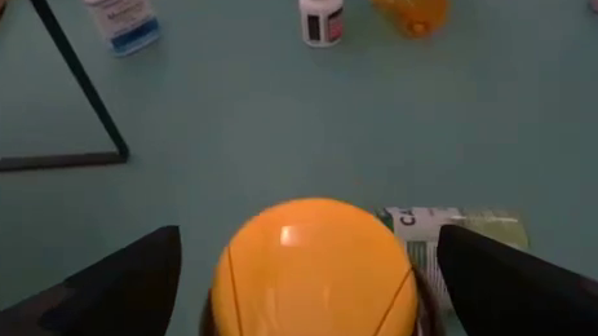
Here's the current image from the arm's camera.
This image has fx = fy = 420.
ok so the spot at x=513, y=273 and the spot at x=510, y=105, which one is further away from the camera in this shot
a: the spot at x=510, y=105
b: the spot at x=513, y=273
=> a
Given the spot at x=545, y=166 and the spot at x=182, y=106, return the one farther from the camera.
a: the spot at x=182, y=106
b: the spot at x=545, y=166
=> a
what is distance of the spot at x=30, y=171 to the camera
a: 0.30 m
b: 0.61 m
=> a
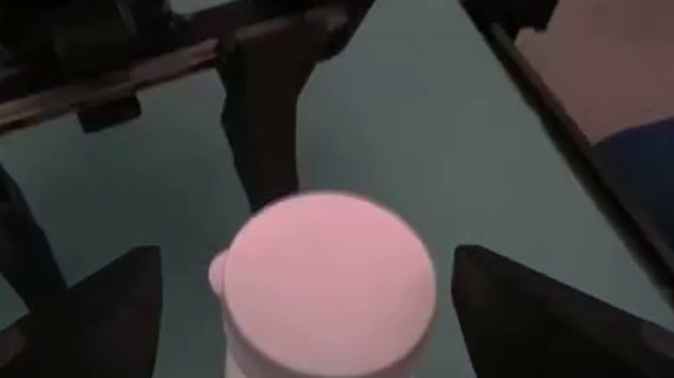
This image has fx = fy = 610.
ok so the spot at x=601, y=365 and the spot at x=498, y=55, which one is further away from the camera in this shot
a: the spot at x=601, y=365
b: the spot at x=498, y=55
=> b
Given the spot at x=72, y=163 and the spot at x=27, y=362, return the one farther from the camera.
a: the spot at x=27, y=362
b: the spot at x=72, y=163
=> b
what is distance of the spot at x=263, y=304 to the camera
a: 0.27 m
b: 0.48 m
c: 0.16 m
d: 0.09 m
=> d
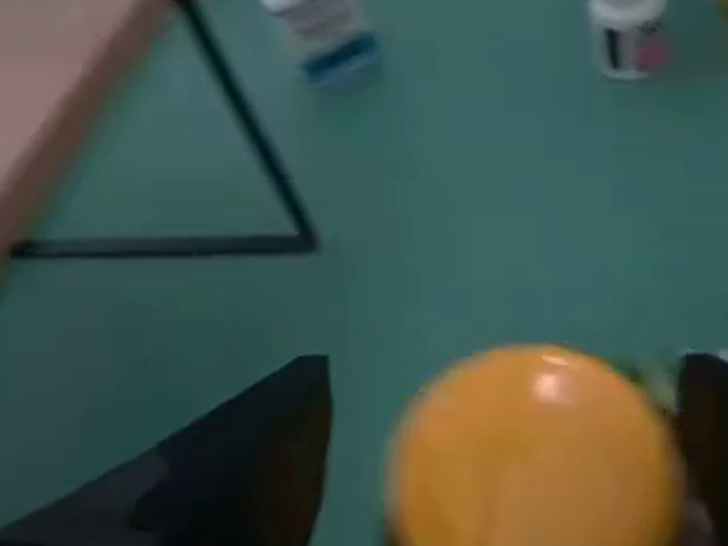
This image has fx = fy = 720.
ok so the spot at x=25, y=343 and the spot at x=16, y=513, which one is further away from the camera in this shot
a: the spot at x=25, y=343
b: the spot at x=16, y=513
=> a
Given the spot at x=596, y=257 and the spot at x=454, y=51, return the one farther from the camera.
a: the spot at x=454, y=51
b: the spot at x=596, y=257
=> a
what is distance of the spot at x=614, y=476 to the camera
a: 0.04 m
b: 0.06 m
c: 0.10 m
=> c
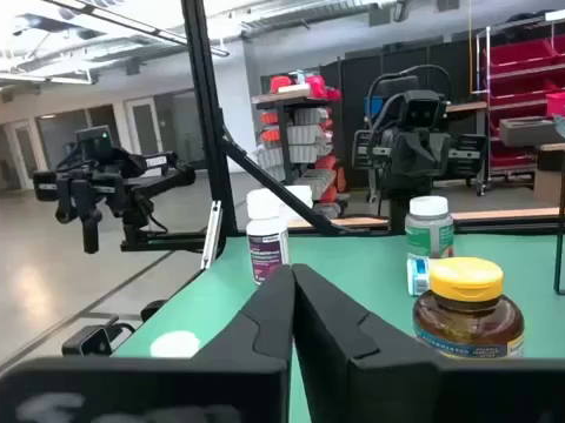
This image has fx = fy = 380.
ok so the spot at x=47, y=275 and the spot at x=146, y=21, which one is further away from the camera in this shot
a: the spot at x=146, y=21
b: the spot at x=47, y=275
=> a
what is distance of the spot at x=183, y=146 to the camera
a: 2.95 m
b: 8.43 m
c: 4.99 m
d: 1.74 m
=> c
